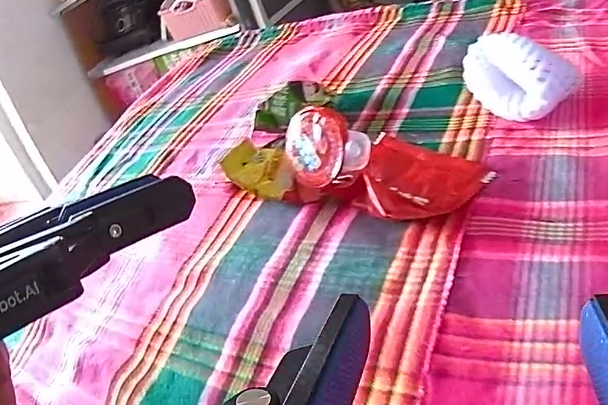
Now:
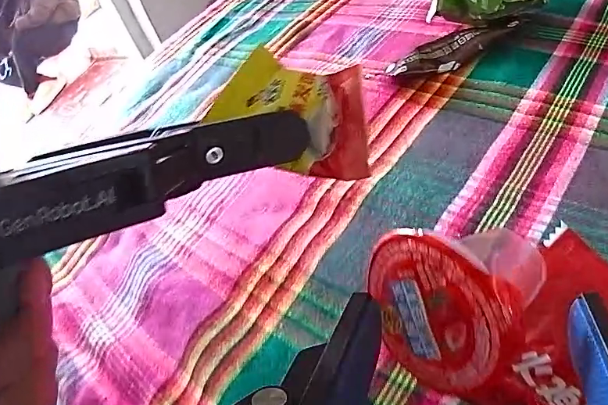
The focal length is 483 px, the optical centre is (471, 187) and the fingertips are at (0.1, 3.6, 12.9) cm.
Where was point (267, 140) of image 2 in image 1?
[157, 211]
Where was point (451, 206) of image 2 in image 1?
[268, 263]
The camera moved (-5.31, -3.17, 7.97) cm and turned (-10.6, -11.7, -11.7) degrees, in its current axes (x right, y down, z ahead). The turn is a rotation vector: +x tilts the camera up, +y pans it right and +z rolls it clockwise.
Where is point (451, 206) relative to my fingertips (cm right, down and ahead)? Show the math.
In image 1: (268, 263)
Lens distortion: too large to triangulate
Estimated depth ≈ 18.8 cm
Right of the camera = (x - centre x) * depth / focal length = (451 - 471) * 18.8 / 483 = -0.8 cm
Down from the camera = (y - centre y) * depth / focal length = (206 - 187) * 18.8 / 483 = 0.7 cm
Offset = (right, down, depth) - fingertips = (-0.8, 0.7, 18.8) - (0.1, 3.6, 12.9) = (-0.9, -2.9, 5.9) cm
Between the fingers? no
